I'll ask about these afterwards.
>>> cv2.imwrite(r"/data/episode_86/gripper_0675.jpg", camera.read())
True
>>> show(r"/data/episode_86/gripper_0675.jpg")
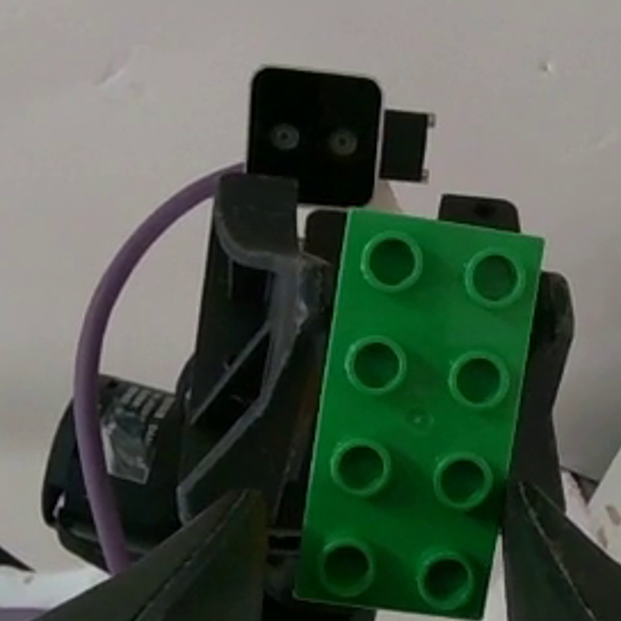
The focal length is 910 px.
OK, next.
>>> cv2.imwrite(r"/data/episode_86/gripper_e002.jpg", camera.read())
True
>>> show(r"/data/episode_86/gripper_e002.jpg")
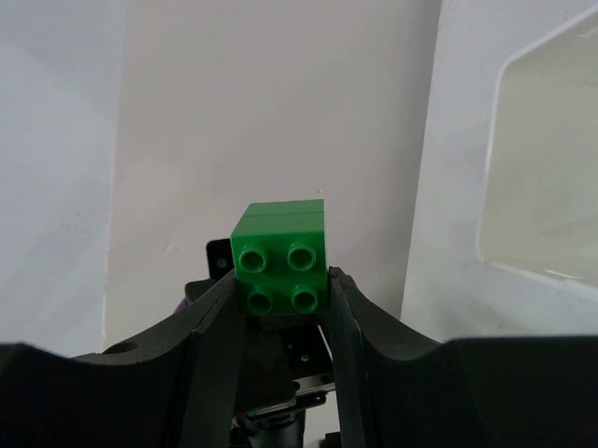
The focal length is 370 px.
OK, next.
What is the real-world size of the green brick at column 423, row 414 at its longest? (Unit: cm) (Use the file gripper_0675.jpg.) 6.2 cm
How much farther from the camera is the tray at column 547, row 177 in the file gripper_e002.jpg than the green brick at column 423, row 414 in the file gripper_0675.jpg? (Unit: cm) 11.7 cm
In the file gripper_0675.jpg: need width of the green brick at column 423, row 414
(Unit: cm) 3.1 cm
